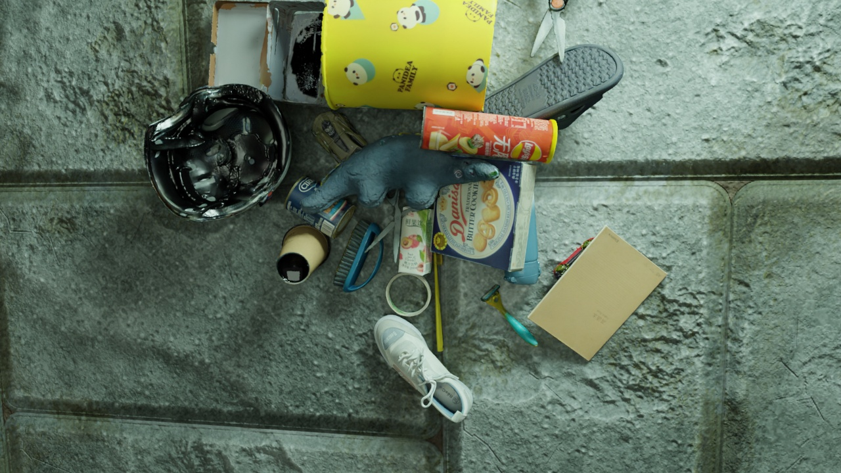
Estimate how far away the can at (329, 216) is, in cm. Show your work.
Edges: (292, 187), (347, 224)
True span across the line of sight ≈ 12.3 cm
Apparent span = √((347 - 292)² + (224 - 187)²) = 66 px
Focal length ≈ 600 px
Distance from the camera = focal length × true span / apparent span = 600 × 12.3 / 66 = 111.8 cm
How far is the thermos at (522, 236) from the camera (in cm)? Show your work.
Edges: (533, 166), (513, 283)
True span across the line of sight ≈ 21.1 cm
Apparent span = √((533 - 513)² + (283 - 166)²) = 119 px
Distance from the camera = focal length × true span / apparent span = 600 × 21.1 / 119 = 106.4 cm
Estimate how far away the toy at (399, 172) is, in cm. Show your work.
Edges: (323, 181), (499, 175)
True span across the line of sight ≈ 30.5 cm
Apparent span = √((499 - 323)² + (181 - 175)²) = 176 px
Distance from the camera = focal length × true span / apparent span = 600 × 30.5 / 176 = 104.0 cm
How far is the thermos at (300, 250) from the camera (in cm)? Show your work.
Edges: (299, 224), (299, 283)
True span across the line of sight ≈ 10.9 cm
Apparent span = 283 - 224 = 59 px
Distance from the camera = focal length × true span / apparent span = 600 × 10.9 / 59 = 110.8 cm
